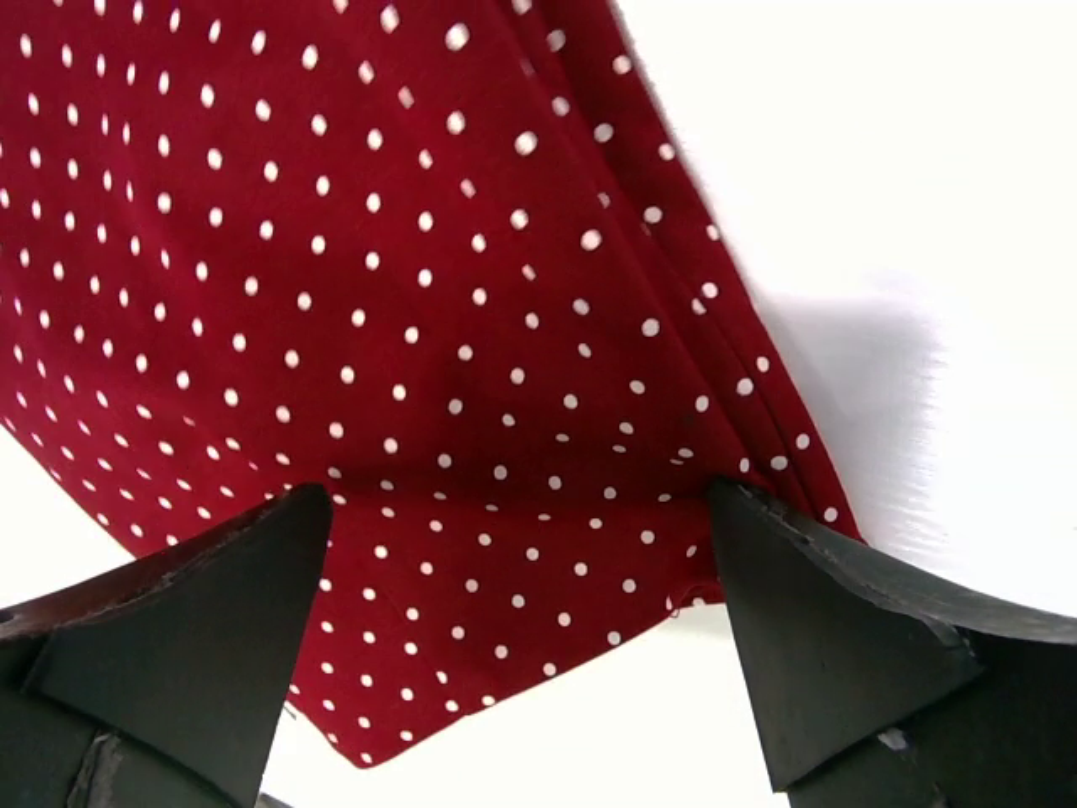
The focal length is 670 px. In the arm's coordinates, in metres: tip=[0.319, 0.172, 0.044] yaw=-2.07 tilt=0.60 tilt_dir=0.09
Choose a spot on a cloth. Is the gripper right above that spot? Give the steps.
Cloth: at (394, 253)
Spot straight below the gripper: (530, 480)
Gap right in the picture ~ -0.031 m
Gap up in the picture ~ 0.051 m
Picture right, in the arm's axes = (cos(yaw), sin(yaw)) = (cos(-2.07), sin(-2.07)) = (-0.479, -0.878)
Picture up, in the arm's axes = (-sin(yaw), cos(yaw)) = (0.878, -0.479)
Move = gap right * picture right + gap up * picture up = -0.031 * (-0.479, -0.878) + 0.051 * (0.878, -0.479) = (0.060, 0.003) m
Target = tip + move = (0.319, 0.172) + (0.060, 0.003) = (0.379, 0.175) m
Distance to move = sqrt(0.060**2 + 0.003**2) = 0.060 m
Lined up (within 0.02 m)? 0.060 >= 0.02, so no
